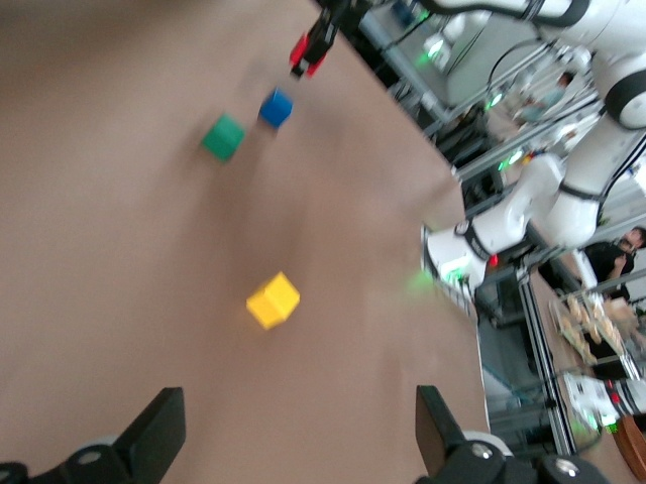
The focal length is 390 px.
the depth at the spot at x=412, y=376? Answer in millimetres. 803 mm
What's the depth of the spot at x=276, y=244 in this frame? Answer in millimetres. 691 mm
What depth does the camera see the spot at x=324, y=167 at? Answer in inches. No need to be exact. 37 in
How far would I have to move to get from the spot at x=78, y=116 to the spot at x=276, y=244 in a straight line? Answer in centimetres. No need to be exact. 34 cm
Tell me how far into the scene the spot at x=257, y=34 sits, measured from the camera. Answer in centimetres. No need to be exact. 100 cm
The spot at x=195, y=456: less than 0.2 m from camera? nope
